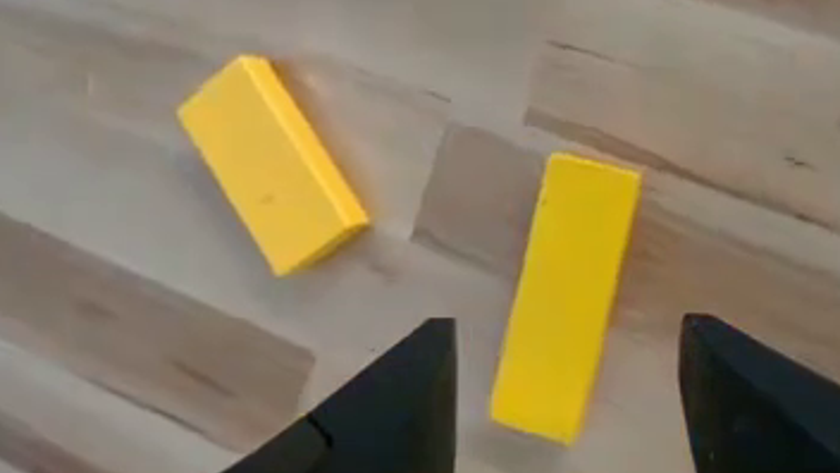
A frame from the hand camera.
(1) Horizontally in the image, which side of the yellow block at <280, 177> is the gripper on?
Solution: right
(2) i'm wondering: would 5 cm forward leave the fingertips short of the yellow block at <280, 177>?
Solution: Yep.
